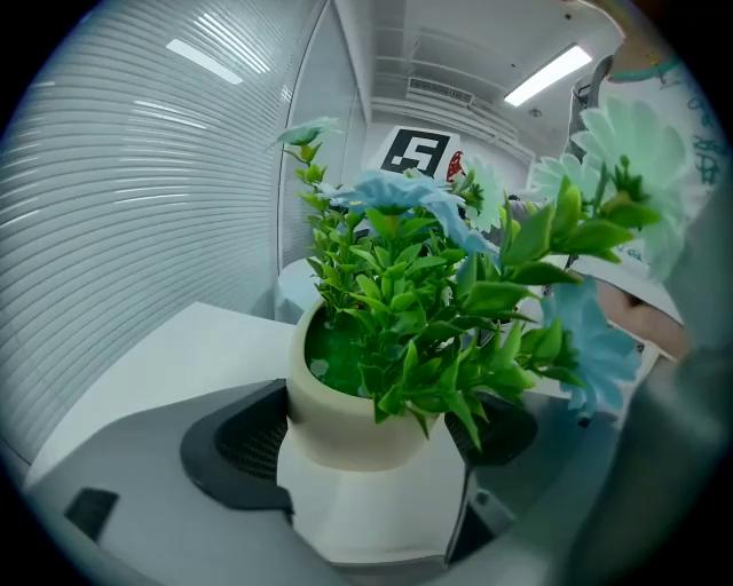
the surface at <466, 144> further than 89 cm from cam
Yes
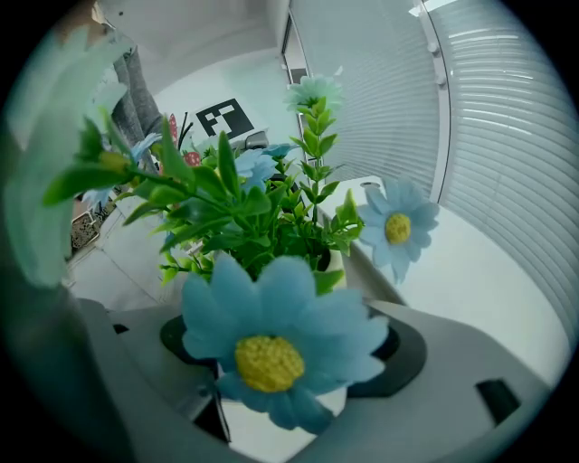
the surface at <372, 125> further than 100 cm from cam
No
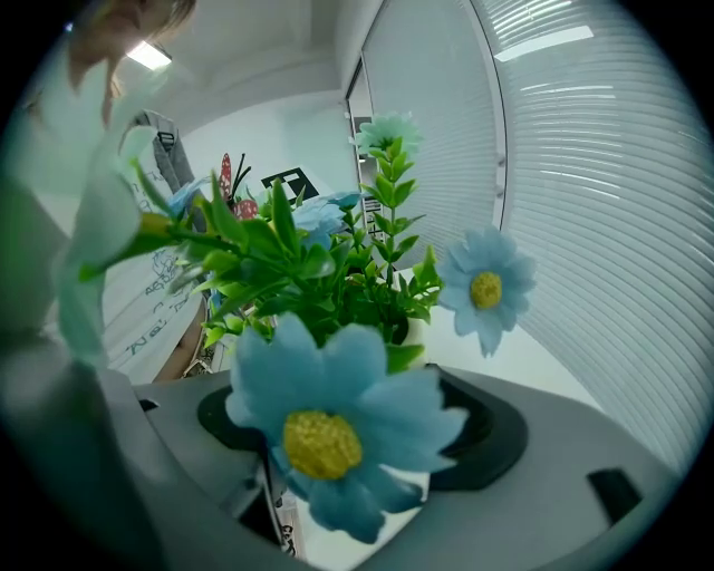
the surface at <367, 212> further than 200 cm from cam
Yes
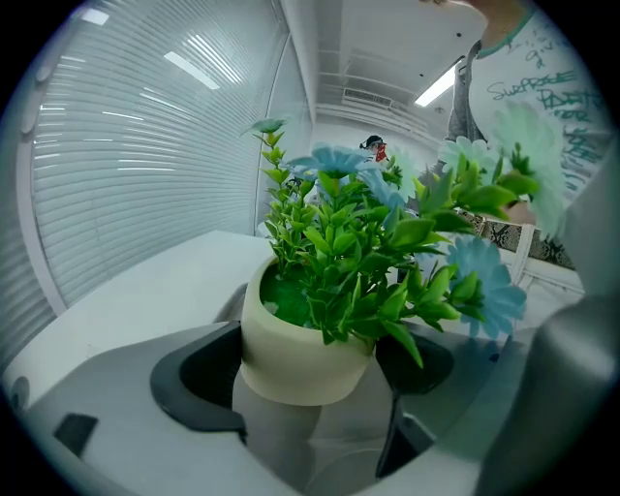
the surface at <205, 261> further than 21 cm from cam
Yes
